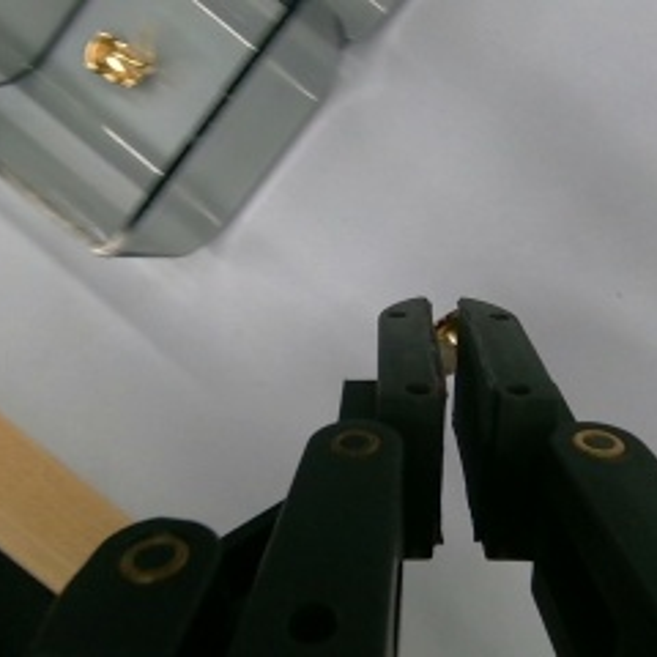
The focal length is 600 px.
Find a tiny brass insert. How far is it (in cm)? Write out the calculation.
Position in the image: (119, 61)
Edges: (85, 46), (150, 76)
Apparent size = √((150 − 85)² + (76 − 46)²) = 72 px
Actual size ≈ 1.6 cm
Depth = focal length × actual size / apparent size = 600 × 1.6 / 72 = 13.3 cm
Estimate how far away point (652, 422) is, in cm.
14.5
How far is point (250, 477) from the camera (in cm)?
15.1
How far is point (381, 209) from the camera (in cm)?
14.3
